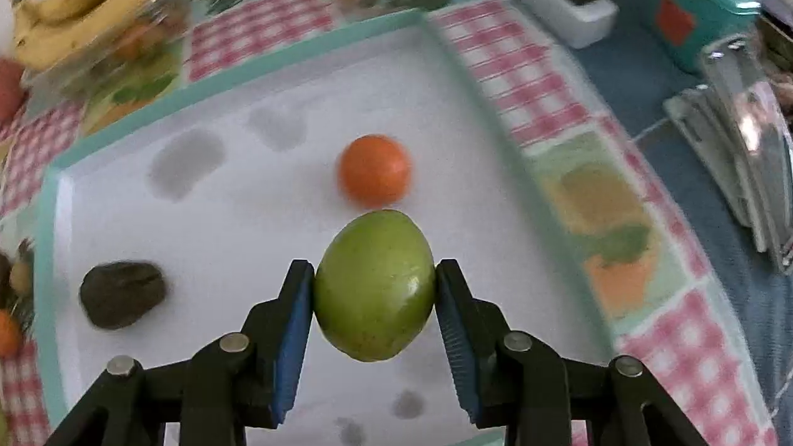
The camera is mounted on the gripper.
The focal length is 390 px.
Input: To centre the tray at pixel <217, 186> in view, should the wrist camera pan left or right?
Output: left
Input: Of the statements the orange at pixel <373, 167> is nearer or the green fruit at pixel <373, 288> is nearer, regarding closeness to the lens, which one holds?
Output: the green fruit is nearer
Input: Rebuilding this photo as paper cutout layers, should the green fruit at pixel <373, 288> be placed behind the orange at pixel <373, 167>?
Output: no
